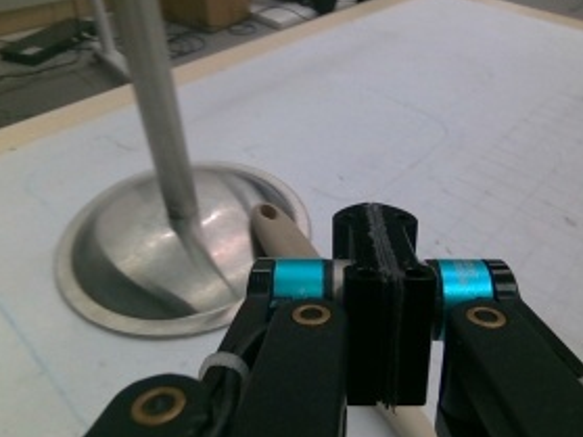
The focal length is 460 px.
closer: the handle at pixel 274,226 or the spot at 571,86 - The handle at pixel 274,226.
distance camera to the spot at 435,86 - 43.4 centimeters.
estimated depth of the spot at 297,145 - 36.0 centimeters.
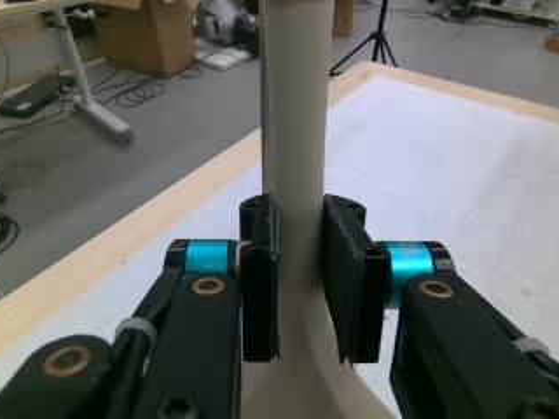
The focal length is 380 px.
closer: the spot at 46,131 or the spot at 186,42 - The spot at 46,131.
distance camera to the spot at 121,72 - 228.5 centimeters.
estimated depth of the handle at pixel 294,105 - 9.2 centimeters.
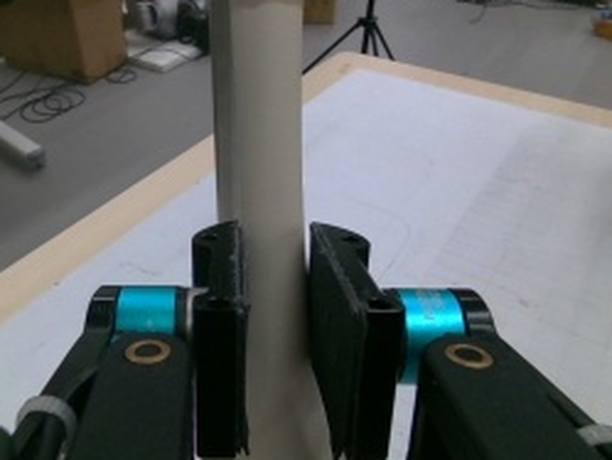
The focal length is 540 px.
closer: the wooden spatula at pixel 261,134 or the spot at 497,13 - The wooden spatula at pixel 261,134.
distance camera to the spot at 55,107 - 208.1 centimeters.
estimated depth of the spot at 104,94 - 218.4 centimeters.
